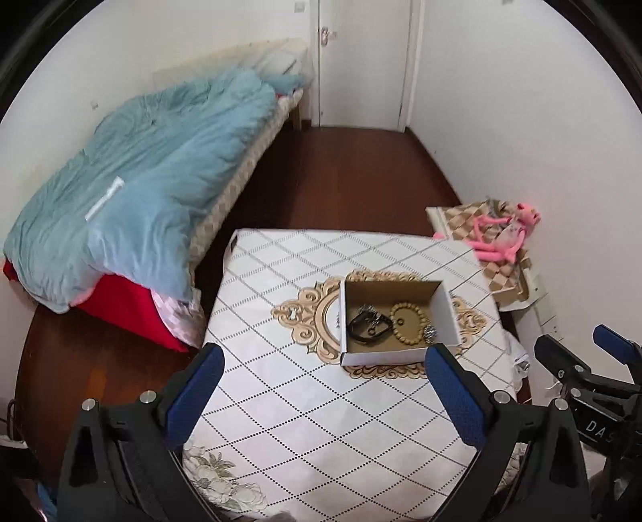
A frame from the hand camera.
what is distance of the small table seen at (281, 422) to the camera
In cm, please.
31.7
Is the open cardboard box seen at (395, 358) more than 17 cm from where the picture was taken?
Yes.
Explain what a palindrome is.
A palindrome is a word or phrase that reads the same forwards and backwards, such as "level".
How long would a straight line from the point at (313, 138) to the point at (514, 322) be? In cm, please.
202.6
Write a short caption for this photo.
Open jewelry box on a bedroom table
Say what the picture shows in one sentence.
The picture shows robotic grippers in front of a cloth-covered table with an open box of bracelet-like items, in a bedroom with a bed and a white door.
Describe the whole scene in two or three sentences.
A bedroom with white walls and a dark reddish-brown floor has an unmade bed with a light blue cover on the left and a white door at the back. In the foreground, a table with a white diamond-patterned cloth holds an open box containing a gold beaded bracelet and a dark item. Black robotic gripper parts with blue pads reach in from the lower edges, and a pink toy lies on a checkered surface to the right.
